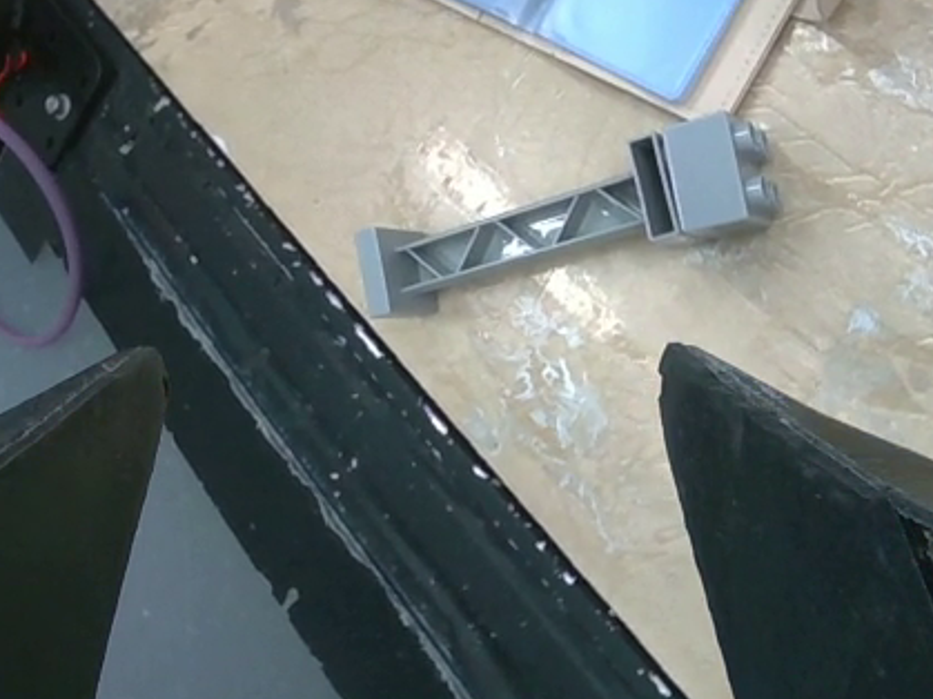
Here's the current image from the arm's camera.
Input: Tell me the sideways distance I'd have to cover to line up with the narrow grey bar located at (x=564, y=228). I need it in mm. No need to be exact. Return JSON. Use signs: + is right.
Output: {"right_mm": 49}
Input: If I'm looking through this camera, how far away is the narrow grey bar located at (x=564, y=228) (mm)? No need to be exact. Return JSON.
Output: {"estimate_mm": 282}
